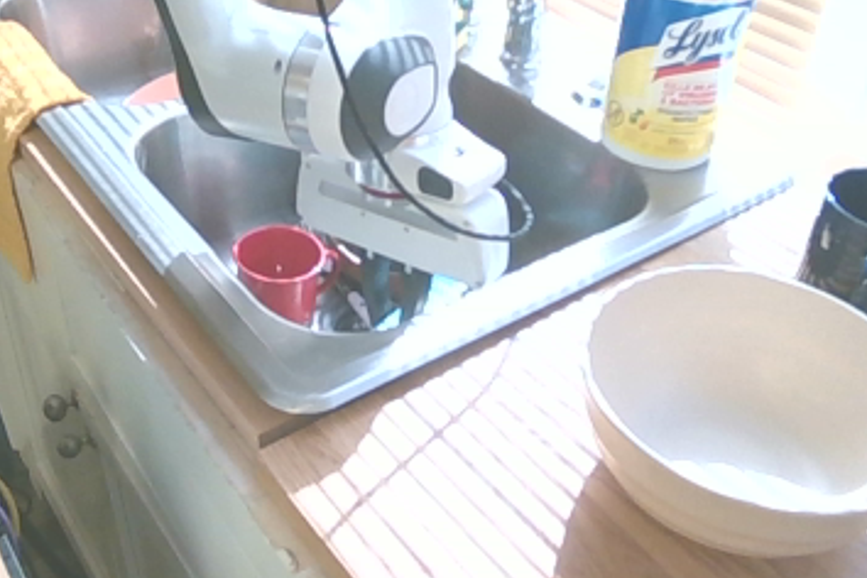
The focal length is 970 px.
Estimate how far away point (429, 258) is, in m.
0.788
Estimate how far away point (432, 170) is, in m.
0.729
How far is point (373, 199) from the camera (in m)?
0.807
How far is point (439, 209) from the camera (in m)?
0.748
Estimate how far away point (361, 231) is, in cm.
82.9
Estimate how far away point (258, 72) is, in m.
0.658
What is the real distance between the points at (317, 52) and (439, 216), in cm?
19.2
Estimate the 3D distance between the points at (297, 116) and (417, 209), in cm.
16.9
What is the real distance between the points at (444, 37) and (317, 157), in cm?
17.0
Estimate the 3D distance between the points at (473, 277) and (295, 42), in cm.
24.2
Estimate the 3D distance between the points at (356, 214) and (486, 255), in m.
0.128
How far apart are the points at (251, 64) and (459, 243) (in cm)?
22.2
